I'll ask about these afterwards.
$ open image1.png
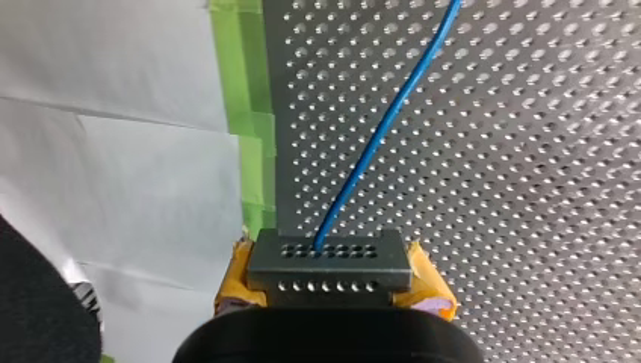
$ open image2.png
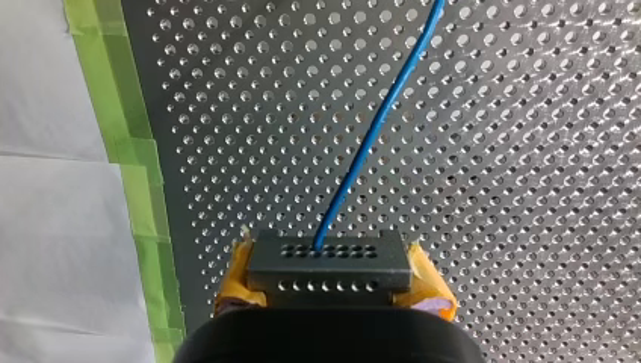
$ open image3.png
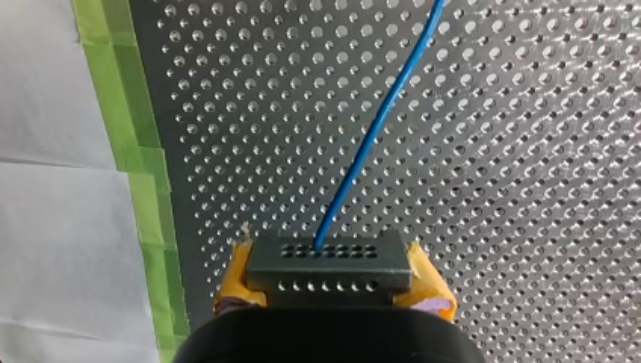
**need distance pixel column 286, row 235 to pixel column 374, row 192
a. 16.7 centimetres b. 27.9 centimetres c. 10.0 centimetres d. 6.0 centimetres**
c

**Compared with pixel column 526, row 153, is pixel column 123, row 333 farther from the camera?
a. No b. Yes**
b

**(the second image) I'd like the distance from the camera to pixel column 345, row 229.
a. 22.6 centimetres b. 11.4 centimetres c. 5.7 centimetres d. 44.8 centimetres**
d

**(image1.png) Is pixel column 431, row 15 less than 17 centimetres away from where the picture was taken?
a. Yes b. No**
b

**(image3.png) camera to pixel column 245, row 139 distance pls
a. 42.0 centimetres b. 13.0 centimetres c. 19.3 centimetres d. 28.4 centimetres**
a

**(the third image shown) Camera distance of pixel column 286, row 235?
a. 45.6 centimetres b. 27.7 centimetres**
a

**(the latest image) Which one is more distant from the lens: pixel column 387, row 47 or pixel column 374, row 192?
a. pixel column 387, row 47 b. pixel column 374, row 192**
b

